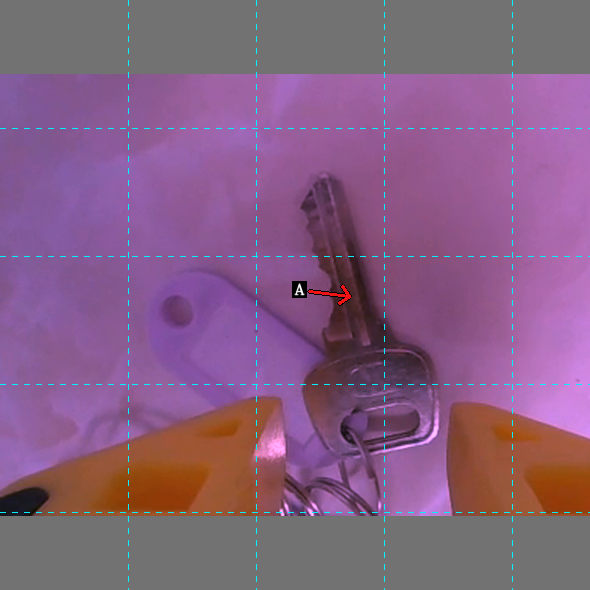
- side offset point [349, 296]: left by 3 millimeters
